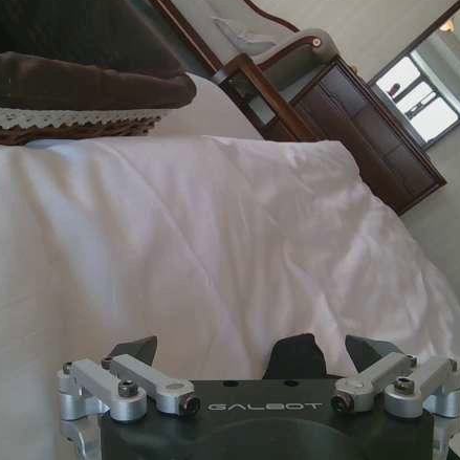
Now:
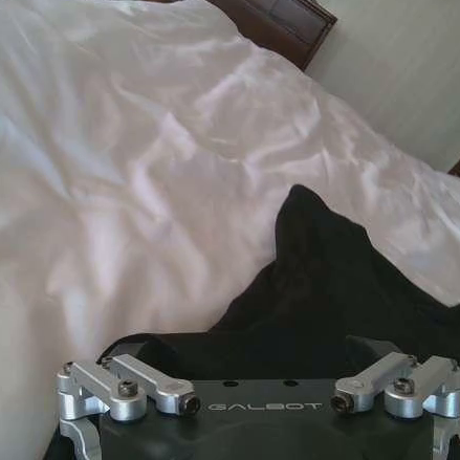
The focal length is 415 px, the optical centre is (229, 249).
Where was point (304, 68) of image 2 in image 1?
[401, 214]
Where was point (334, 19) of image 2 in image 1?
[443, 181]
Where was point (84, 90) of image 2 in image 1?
[270, 268]
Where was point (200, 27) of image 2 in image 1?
[337, 175]
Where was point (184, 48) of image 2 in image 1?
[328, 203]
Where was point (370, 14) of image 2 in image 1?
out of view
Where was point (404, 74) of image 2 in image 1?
out of view
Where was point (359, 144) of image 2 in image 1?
[454, 332]
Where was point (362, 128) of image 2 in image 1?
[454, 309]
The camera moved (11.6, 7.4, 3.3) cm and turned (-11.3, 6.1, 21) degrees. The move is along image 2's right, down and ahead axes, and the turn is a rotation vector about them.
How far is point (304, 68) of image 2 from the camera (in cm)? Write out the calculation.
In image 1: (401, 214)
Lens distortion: small
Corrected for the turn = (401, 214) rotated by (11.3, -6.1, -21) degrees = (320, 80)
Disparity in x = 320 - 304 = 16 px
Pixels from centre = 320 - 229 = 91 px
Depth = (focal length × move right - pixels from centre × move ahead) / disparity = (415 × 11.6 - 91 × 3.3) / 16 = (4814 - 300.3) / 16 = 4513.7 / 16 = 282.1 cm
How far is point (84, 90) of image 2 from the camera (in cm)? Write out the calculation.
In image 1: (270, 268)
Lens distortion: small
Corrected for the turn = (270, 268) rotated by (11.3, -6.1, -21) degrees = (216, 179)
Disparity in x = 216 - 84 = 132 px
Pixels from centre = 216 - 229 = -13 px
Depth = (focal length × move right - pixels from centre × move ahead) / disparity = (415 × 11.6 - (-13) × 3.3) / 132 = (4814 - (-42.9)) / 132 = 4856.9 / 132 = 36.8 cm
